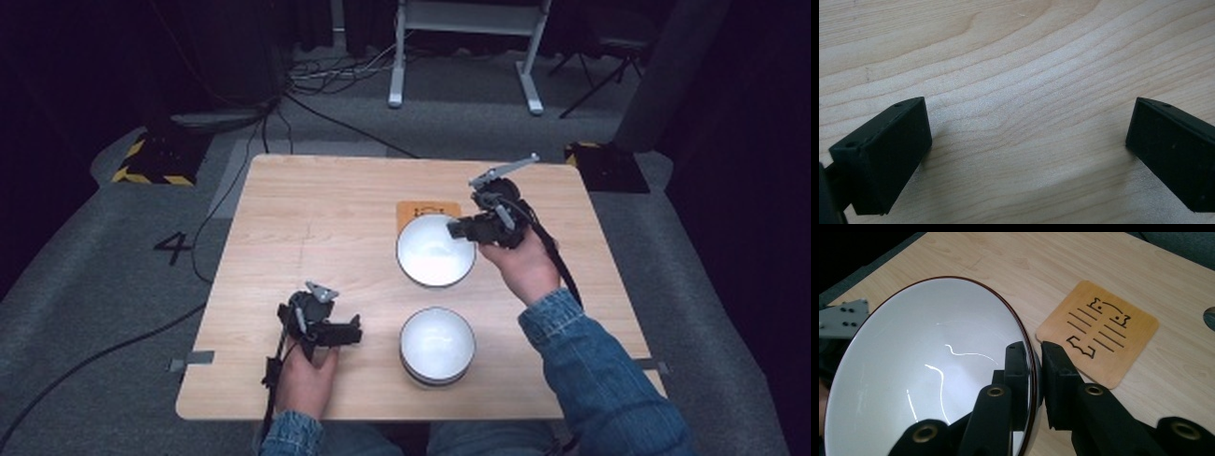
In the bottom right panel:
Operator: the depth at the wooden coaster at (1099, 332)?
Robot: 309 mm
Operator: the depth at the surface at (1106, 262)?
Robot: 369 mm
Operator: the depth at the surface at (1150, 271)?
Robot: 353 mm
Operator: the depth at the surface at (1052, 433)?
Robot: 264 mm
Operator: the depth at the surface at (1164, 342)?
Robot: 298 mm
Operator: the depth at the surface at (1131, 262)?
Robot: 365 mm
